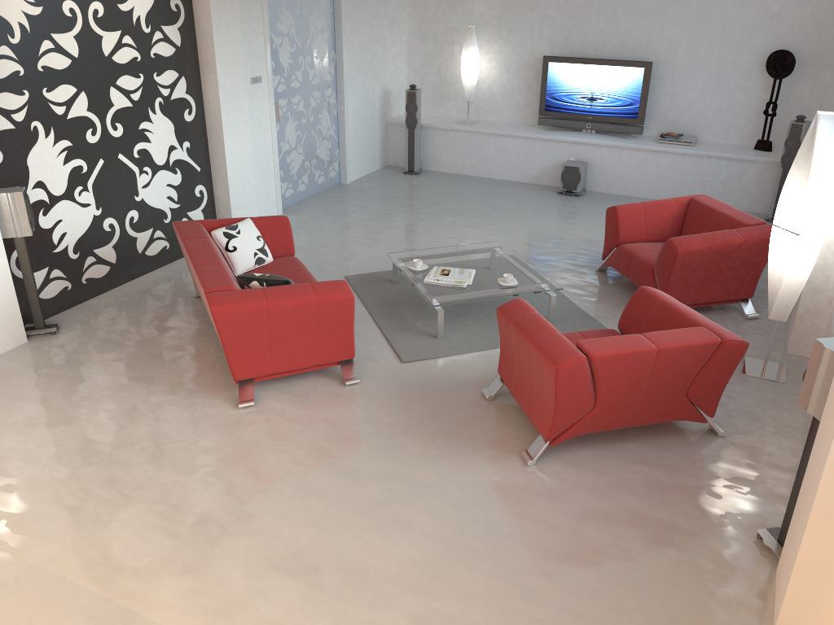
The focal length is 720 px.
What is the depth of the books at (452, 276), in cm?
581.3
